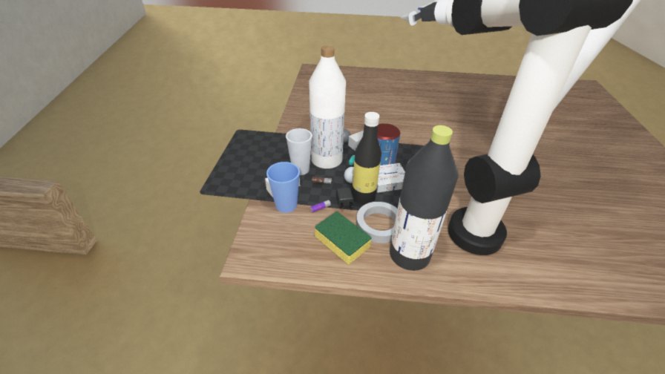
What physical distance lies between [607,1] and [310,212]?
0.637 metres

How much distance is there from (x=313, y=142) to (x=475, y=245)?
0.464m

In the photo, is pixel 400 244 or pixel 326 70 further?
pixel 326 70

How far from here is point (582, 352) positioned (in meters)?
1.486

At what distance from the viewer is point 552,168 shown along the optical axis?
98.8cm

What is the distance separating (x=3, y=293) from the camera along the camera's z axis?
164.0 centimetres

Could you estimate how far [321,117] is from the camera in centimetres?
86.6

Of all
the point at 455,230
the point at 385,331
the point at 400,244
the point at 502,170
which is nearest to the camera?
the point at 502,170

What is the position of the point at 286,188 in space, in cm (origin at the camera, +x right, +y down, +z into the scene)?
(-10.0, 0.2, 78.0)

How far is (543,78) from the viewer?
52.4 centimetres

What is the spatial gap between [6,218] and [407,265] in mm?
1925

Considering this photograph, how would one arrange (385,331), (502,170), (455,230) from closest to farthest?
(502,170), (455,230), (385,331)

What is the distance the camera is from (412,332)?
153.5cm

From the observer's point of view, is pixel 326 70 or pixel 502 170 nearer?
pixel 502 170

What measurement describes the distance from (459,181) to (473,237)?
22.8 centimetres

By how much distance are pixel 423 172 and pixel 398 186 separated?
1.080 ft

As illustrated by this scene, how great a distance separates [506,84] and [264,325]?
1.403 meters

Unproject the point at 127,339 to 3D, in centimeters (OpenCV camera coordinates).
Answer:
(-86.3, 64.1, 149.2)

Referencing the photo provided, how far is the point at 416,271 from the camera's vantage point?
2.392 feet

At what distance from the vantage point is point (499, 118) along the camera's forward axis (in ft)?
3.888

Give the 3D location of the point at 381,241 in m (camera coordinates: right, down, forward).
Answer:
(0.108, 0.119, 0.777)

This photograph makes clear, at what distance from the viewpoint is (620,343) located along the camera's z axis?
1.515 meters
